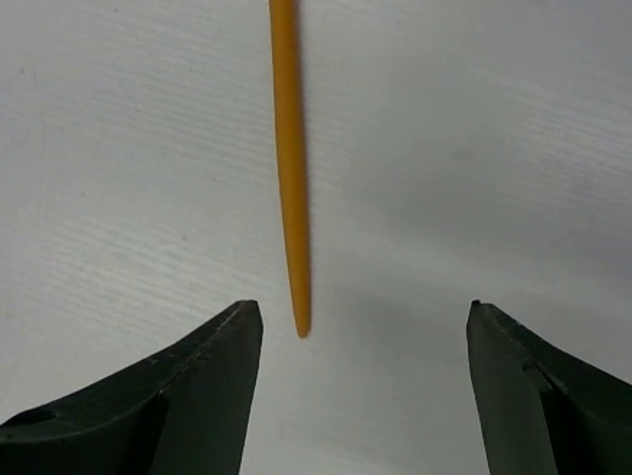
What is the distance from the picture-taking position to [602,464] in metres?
0.061

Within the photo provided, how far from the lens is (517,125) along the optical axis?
0.178 meters

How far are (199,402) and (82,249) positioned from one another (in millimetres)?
139

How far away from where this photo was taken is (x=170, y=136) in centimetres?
20.0

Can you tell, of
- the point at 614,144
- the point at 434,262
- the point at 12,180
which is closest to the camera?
the point at 614,144

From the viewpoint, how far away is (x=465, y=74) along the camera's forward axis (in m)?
0.176

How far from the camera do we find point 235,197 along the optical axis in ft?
0.664

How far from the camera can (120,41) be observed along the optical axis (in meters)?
0.194

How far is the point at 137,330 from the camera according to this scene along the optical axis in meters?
0.225

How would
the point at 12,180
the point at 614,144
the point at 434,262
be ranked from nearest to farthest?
the point at 614,144
the point at 434,262
the point at 12,180

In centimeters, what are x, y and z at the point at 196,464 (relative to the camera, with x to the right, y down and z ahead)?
(-2.0, 3.8, 9.8)

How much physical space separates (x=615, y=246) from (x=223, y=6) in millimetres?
151

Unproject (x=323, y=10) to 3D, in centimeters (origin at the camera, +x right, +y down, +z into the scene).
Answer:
(0.2, -7.2, 17.9)

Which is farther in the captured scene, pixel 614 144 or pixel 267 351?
pixel 267 351

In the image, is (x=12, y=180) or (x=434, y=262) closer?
(x=434, y=262)

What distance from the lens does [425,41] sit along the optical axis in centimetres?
17.6

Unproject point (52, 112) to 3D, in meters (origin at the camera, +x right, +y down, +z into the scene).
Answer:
(-0.092, -0.044, 0.206)

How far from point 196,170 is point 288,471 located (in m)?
0.126

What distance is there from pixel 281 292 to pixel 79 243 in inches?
3.08

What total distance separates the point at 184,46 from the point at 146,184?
0.165 feet

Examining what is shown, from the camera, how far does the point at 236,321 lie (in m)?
0.128

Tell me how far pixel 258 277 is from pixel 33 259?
3.47 inches

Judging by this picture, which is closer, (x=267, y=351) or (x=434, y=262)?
(x=434, y=262)
